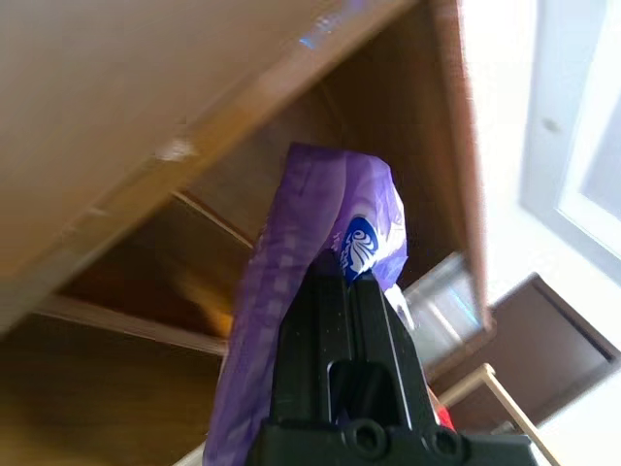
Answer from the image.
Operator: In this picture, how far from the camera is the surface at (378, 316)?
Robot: ~80 mm.
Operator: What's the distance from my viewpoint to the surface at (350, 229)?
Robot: ~104 mm.
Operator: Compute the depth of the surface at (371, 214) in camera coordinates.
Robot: ~108 mm.
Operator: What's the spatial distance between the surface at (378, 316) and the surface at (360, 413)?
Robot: ~19 mm.
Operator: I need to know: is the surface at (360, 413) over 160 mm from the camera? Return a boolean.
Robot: False
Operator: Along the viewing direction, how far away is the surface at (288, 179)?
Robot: ~122 mm.
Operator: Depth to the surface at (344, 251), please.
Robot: ~100 mm.
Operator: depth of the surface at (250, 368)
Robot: ~89 mm.
